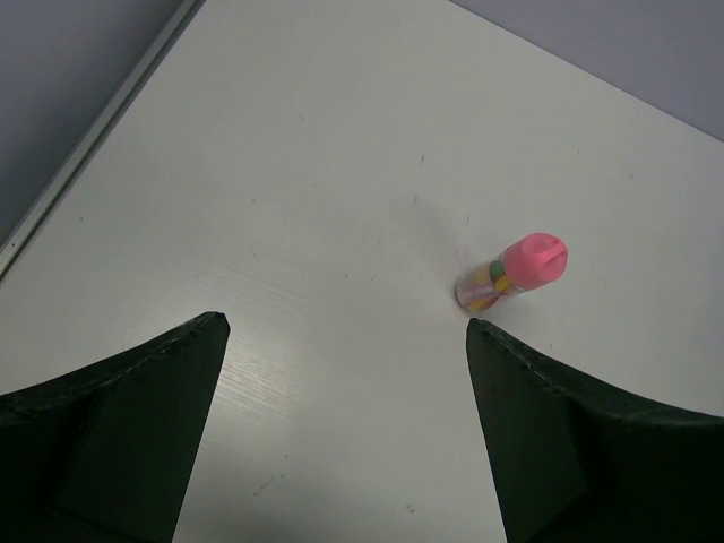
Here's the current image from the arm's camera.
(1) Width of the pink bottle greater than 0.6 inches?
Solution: Yes.
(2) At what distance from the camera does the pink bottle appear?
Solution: From where the picture was taken, the pink bottle is about 14 inches away.
